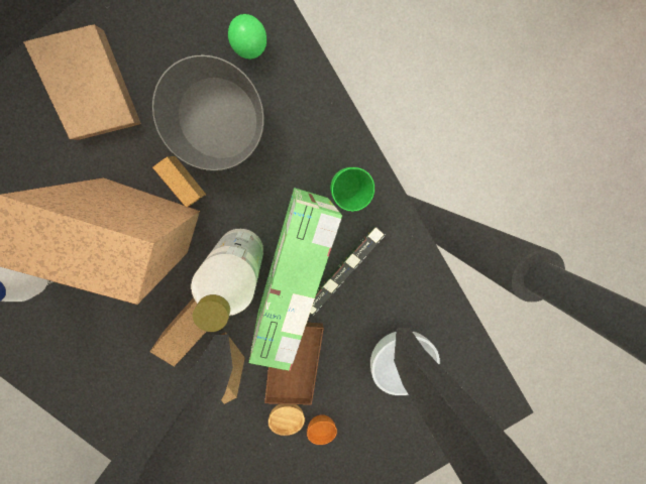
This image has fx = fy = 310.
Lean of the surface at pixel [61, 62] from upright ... 90°
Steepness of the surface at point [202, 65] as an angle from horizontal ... 78°
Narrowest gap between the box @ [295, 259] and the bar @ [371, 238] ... 1.5 centimetres
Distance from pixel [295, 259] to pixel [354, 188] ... 15.9 centimetres
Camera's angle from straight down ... 18°
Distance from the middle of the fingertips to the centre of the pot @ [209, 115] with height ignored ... 16.5 centimetres
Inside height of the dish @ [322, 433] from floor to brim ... 1.4 centimetres
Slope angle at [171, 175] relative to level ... 0°
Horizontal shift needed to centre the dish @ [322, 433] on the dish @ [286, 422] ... 6.5 centimetres
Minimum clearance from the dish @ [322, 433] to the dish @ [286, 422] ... 1.0 centimetres
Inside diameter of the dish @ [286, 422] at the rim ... 5.6 centimetres
